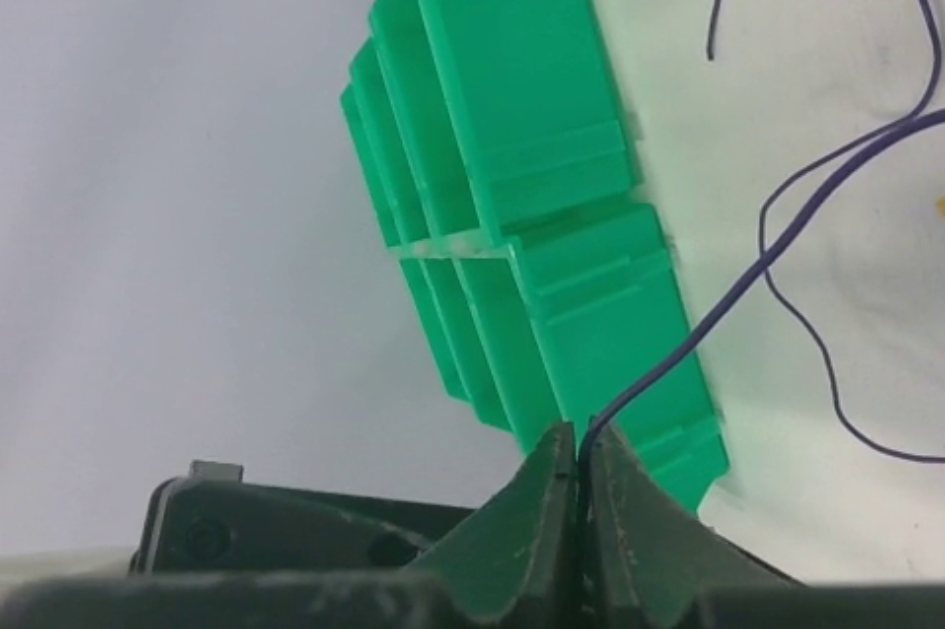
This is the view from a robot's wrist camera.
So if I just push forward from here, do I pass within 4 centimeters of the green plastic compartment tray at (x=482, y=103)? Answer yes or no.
No
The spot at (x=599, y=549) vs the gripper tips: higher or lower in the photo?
Lower
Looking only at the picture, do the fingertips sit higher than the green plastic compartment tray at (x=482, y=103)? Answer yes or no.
No
